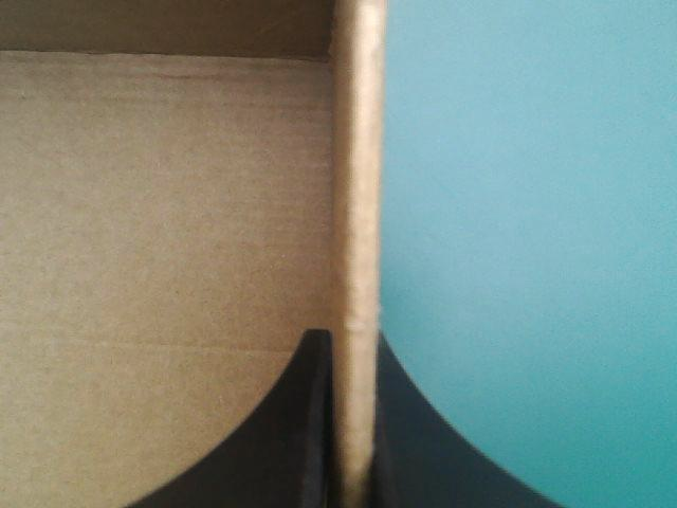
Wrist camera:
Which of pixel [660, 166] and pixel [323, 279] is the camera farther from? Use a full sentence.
Depth comparison of pixel [660, 166] and pixel [323, 279]: the farther is pixel [660, 166].

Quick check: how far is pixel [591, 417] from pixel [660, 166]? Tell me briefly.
Straight-line distance, pixel [591, 417] to pixel [660, 166]: 0.107 m.

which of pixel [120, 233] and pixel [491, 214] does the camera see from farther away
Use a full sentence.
Comparing pixel [120, 233] with pixel [491, 214], the object at greater depth is pixel [491, 214].

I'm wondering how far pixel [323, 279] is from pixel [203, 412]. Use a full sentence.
Pixel [203, 412] and pixel [323, 279] sit about 0.058 m from each other.

